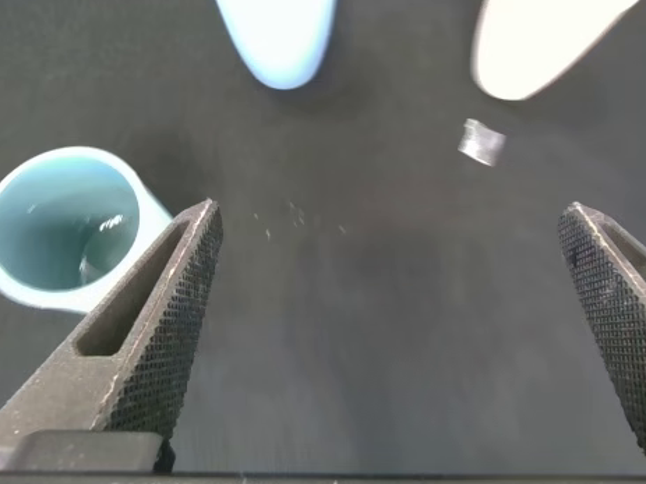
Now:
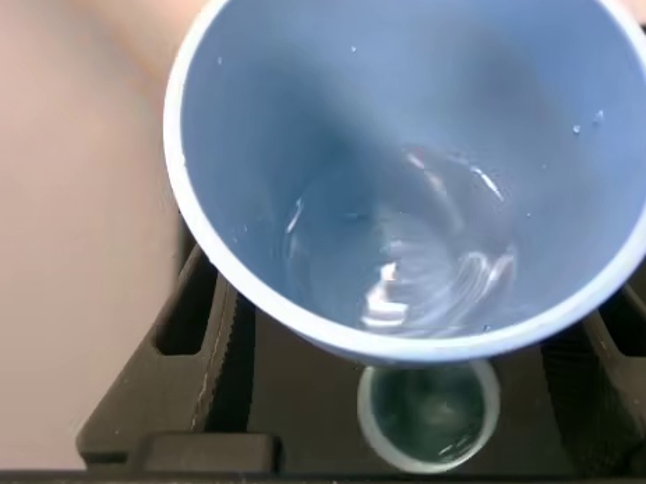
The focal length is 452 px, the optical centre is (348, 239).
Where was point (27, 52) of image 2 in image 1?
out of view
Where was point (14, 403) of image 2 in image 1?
out of view
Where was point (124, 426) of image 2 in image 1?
on the gripper
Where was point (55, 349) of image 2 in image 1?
out of view
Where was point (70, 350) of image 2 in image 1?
out of view
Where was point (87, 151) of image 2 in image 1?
out of view
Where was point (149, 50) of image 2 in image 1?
out of view
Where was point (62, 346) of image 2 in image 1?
out of view
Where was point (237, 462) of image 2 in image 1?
on the gripper
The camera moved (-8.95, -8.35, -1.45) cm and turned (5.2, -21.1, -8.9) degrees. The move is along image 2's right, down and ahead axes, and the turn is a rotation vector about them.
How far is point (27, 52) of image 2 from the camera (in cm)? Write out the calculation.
In image 1: out of view, so can't triangulate
Depth ≈ 33.1 cm
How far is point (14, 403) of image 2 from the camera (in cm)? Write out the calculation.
In image 1: out of view, so can't triangulate
Depth ≈ 26.3 cm
